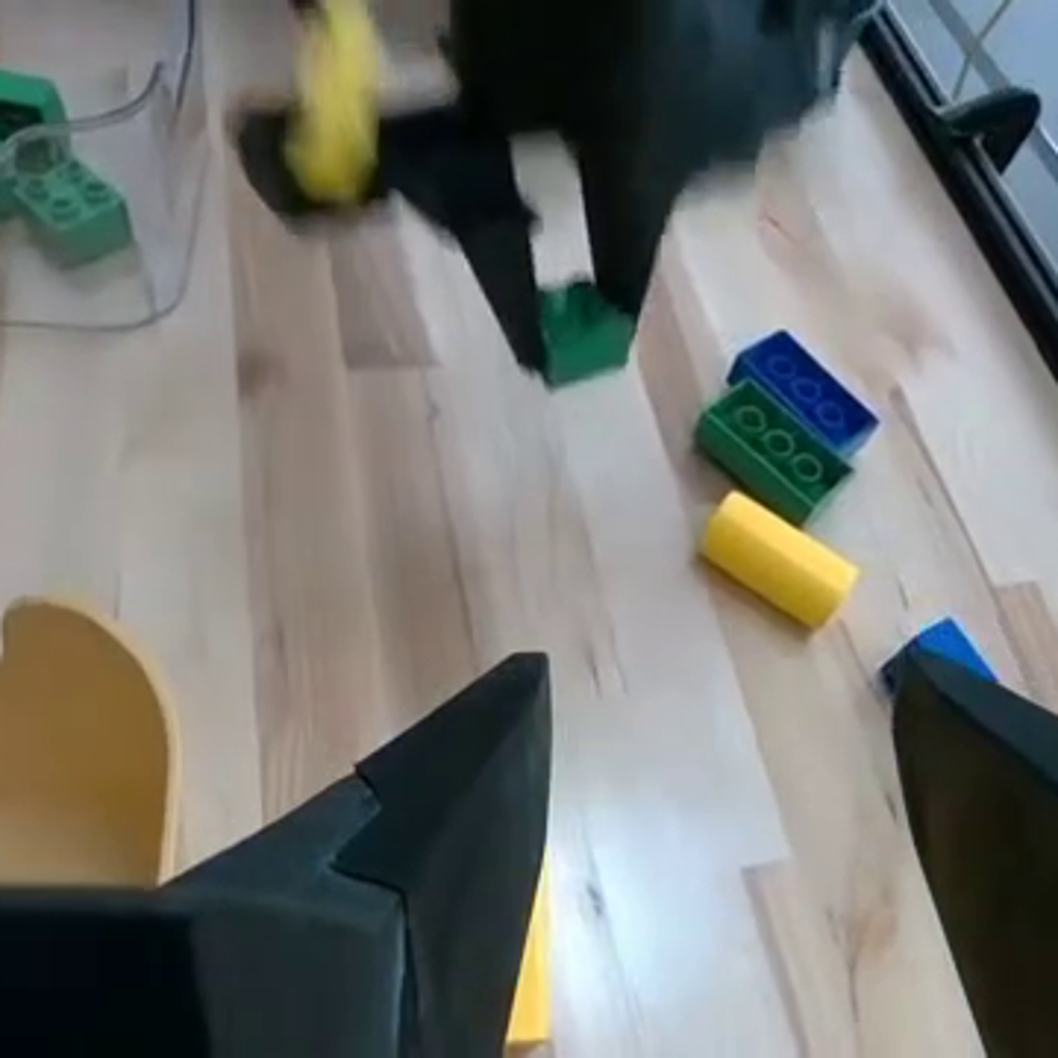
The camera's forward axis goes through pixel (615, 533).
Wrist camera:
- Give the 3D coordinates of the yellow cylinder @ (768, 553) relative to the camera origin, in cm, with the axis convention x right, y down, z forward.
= (5.6, 0.7, 37.6)
